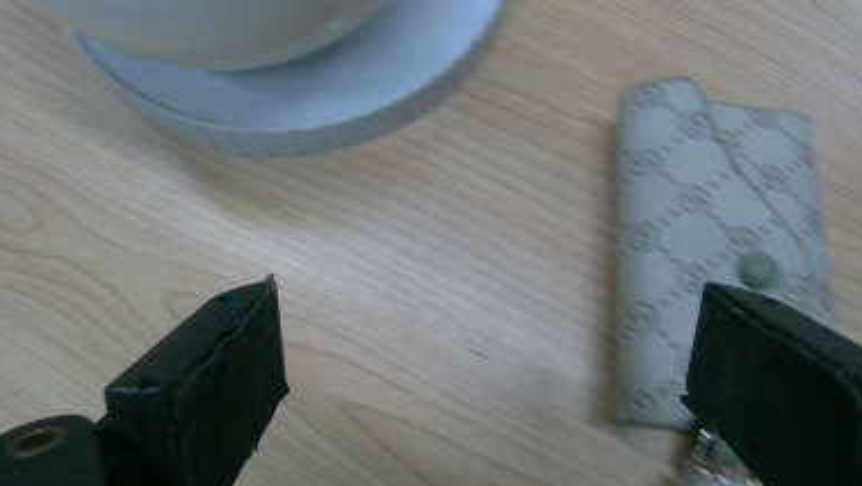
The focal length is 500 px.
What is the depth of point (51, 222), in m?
0.164
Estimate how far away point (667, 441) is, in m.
0.148
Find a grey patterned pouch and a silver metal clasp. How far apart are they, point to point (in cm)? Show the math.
Grey patterned pouch: pixel (719, 181), depth: about 14.3 cm
Silver metal clasp: pixel (714, 484), depth: about 13.5 cm
Gap across the image: about 8.5 cm
Depth gap = 14.3 - 13.5 = 0.8 cm
Total distance = sqrt(gap across the image^2 + depth gap^2) = sqrt(8.5^2 + 0.8^2) = 8.5 cm
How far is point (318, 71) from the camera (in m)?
0.167
